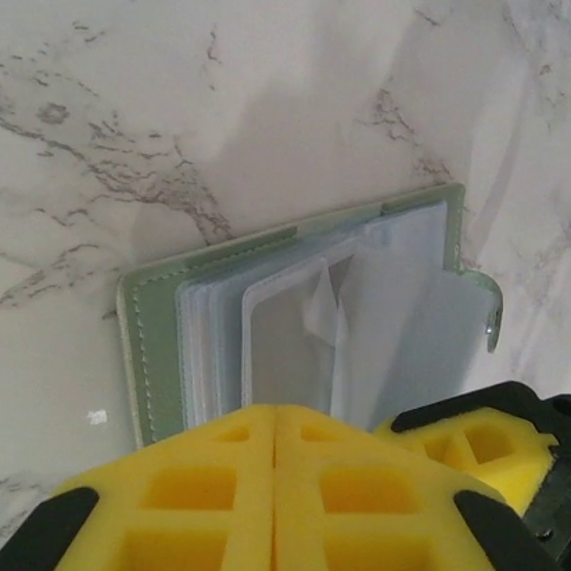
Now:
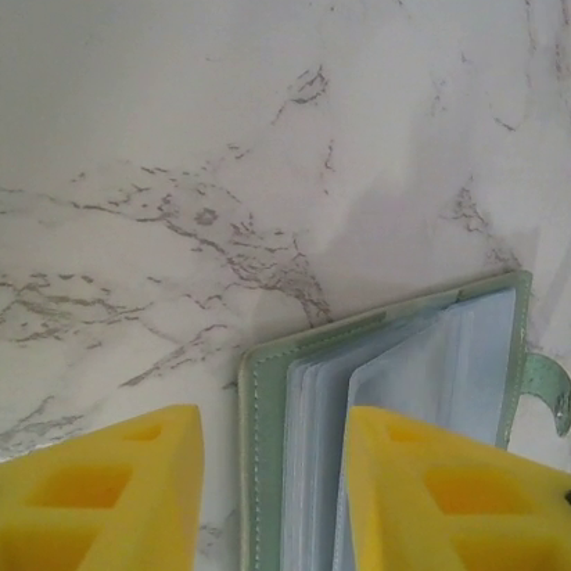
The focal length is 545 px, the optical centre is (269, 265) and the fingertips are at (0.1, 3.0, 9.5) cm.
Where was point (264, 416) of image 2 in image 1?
[151, 346]
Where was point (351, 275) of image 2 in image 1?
[252, 186]
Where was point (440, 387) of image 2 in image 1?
[361, 306]
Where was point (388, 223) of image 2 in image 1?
[294, 127]
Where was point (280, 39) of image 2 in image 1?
out of view
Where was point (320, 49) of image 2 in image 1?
out of view
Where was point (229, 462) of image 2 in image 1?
[119, 400]
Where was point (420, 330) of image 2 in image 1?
[336, 245]
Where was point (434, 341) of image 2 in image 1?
[353, 258]
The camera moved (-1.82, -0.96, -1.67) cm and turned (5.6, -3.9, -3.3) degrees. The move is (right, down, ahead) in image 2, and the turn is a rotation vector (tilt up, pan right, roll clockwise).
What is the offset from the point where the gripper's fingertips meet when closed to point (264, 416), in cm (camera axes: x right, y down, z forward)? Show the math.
Same point in image 1: (151, 346)
Lens distortion: small
Without the rotation = (151, 346) rotated by (-5.6, 3.9, 3.3) degrees = (181, 394)
Shift in x = 181 - 264 = -83 px
Pixels from centre = 181 - 269 = -88 px
Depth = (focal length × move right - pixels from centre × move ahead) / shift = (545 × (-1.82) - (-88) × (-1.67)) / (-83) = (-991.9 - 146.96) / (-83) = -1138.86 / (-83) = 13.7 cm
Right of the camera = (x - centre x) × depth / focal length = (264 - 269) × 13.7 / 545 = -0.1 cm
Down from the camera = (y - centre y) × depth / focal length = (416 - 265) × 13.7 / 545 = 3.8 cm
Offset = (right, down, depth) - fingertips = (-0.1, 3.8, 13.7) - (0.1, 3.0, 9.5) = (-0.2, 0.8, 4.2) cm
Is that point where the fingertips would close? no
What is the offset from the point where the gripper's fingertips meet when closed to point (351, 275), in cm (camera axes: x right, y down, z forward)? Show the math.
Same point in image 1: (252, 186)
Lens distortion: small
Without the rotation = (252, 186) rotated by (-5.6, 3.9, 3.3) degrees = (292, 240)
Shift in x = 292 - 351 = -59 px
Pixels from centre = 292 - 269 = 23 px
Depth = (focal length × move right - pixels from centre × move ahead) / shift = (545 × (-1.82) - 23 × (-1.67)) / (-59) = (-991.9 - (-38.41)) / (-59) = -953.49 / (-59) = 16.2 cm
Right of the camera = (x - centre x) × depth / focal length = (351 - 269) × 16.2 / 545 = 2.4 cm
Down from the camera = (y - centre y) × depth / focal length = (275 - 265) × 16.2 / 545 = 0.3 cm
Offset = (right, down, depth) - fingertips = (2.4, 0.3, 16.2) - (0.1, 3.0, 9.5) = (2.3, -2.7, 6.7) cm
Is that point where the fingertips would close? no
